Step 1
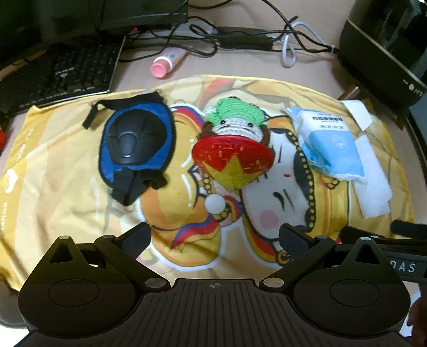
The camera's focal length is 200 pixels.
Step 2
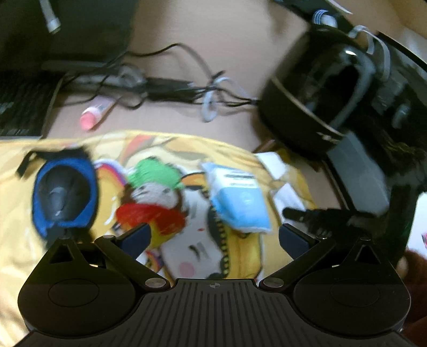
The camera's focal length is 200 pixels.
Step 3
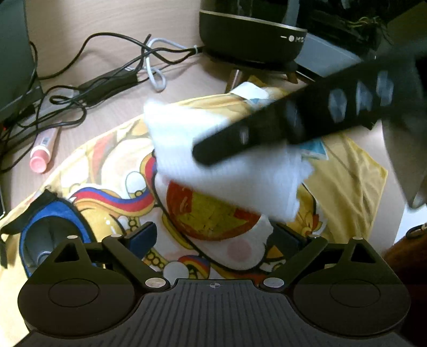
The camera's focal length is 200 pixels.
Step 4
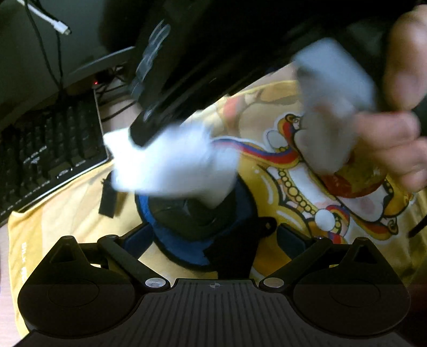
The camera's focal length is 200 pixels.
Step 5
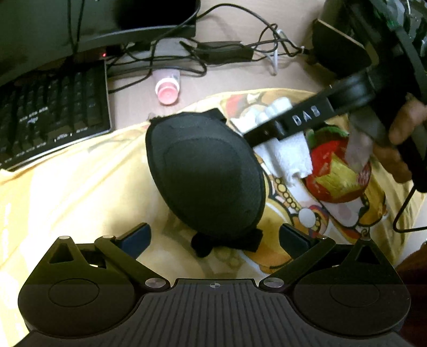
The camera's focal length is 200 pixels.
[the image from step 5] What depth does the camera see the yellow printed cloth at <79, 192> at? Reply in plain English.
The camera is 163 mm from the yellow printed cloth at <79, 192>.

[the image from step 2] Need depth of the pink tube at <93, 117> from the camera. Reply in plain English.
It's 271 mm away.

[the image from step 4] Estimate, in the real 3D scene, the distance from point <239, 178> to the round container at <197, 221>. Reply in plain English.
~63 mm

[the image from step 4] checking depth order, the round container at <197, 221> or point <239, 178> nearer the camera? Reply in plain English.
The round container at <197, 221> is nearer the lens.

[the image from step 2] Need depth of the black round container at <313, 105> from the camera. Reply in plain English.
Its depth is about 298 mm.

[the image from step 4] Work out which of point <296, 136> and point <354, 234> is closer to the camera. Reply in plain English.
Looks like point <354, 234>.

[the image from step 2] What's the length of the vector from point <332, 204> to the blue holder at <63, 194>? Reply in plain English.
519 mm

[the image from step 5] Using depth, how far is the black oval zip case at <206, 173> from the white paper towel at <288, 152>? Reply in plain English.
approx 88 mm

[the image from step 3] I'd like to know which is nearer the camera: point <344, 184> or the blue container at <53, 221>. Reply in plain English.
the blue container at <53, 221>

